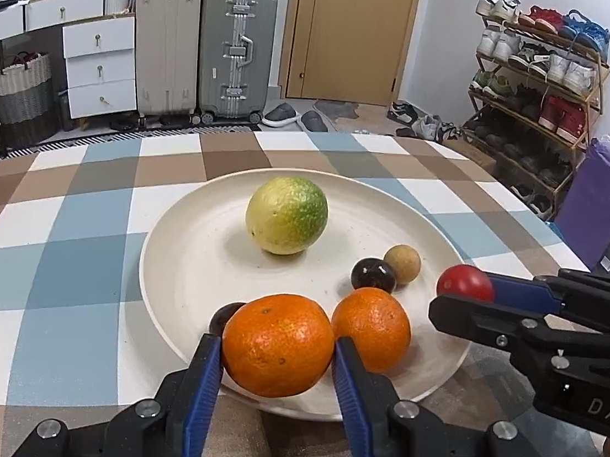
In a left-to-right scan of the image, is the cream plate seen at x=202, y=262 met after or before the midpoint?
Before
Is the cream plate seen at x=202, y=262 closest to the left or right edge of the photo?
Left
From the camera's view, which of the two is not the leftmost: the orange seen at x=279, y=344 or the red fruit seen at x=462, y=280?
The red fruit
If the image's left-right axis were kept as is, which side of the orange seen at x=279, y=344 would the red fruit seen at x=462, y=280 be on: left or right?
Right
